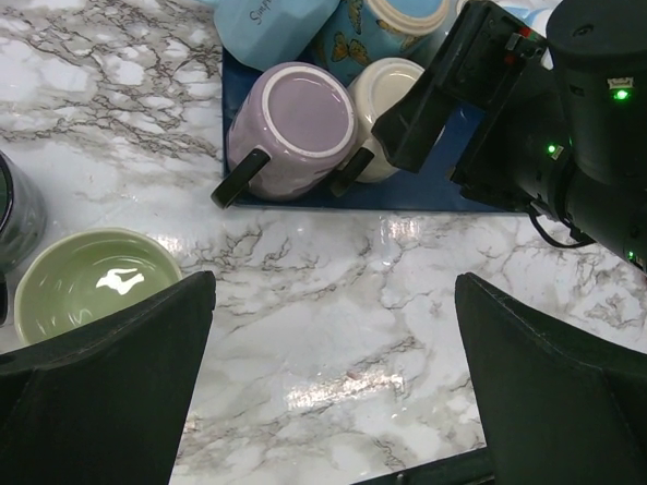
Measured at the fingertips, my distance to the dark blue tray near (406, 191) is 29.3 cm.
To be in line with the green mug near (95, 273), the fingertips should slide 16.2 cm to the left.
Distance from the fingertips to the lilac mug near (291, 131): 17.5 cm.
